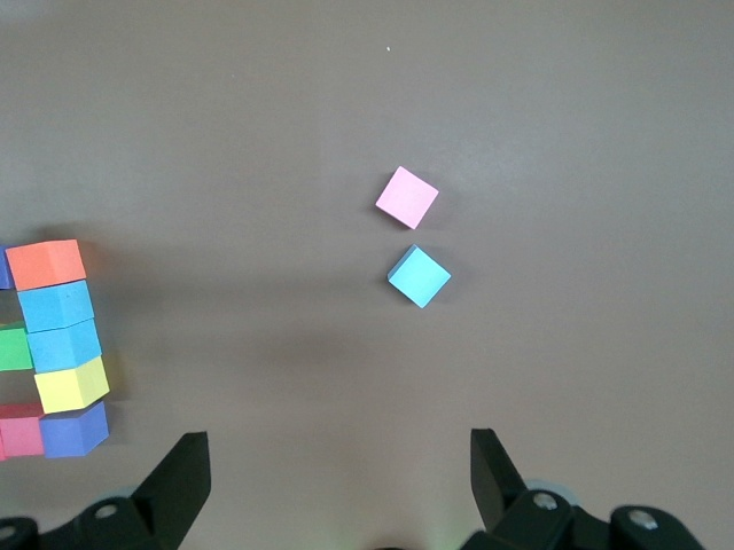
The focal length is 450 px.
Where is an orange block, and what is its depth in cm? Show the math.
Pixel: (52, 262)
Edges: (42, 242), (50, 286)
Size in the image = √((50 − 42)² + (286 − 242)²) = 45 px
Physical size ≈ 6.1 cm
Depth = focal length × physical size ÷ size in the image = 450 × 6.1 ÷ 45 = 61.0 cm
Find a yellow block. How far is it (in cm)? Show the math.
Pixel: (75, 389)
Edges: (68, 369), (79, 408)
Size in the image = √((79 − 68)² + (408 − 369)²) = 41 px
Physical size ≈ 6.0 cm
Depth = focal length × physical size ÷ size in the image = 450 × 6.0 ÷ 41 = 65.9 cm
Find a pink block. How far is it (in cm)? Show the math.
Pixel: (406, 199)
Edges: (388, 185), (426, 210)
Size in the image = √((426 − 388)² + (210 − 185)²) = 45 px
Physical size ≈ 6.0 cm
Depth = focal length × physical size ÷ size in the image = 450 × 6.0 ÷ 45 = 60.0 cm
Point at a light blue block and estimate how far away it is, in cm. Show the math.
Pixel: (60, 348)
Edges: (60, 328), (69, 367)
Size in the image = √((69 − 60)² + (367 − 328)²) = 40 px
Physical size ≈ 5.7 cm
Depth = focal length × physical size ÷ size in the image = 450 × 5.7 ÷ 40 = 64.1 cm
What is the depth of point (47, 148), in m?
0.642
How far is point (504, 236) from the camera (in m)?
0.638
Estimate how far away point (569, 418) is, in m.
0.677
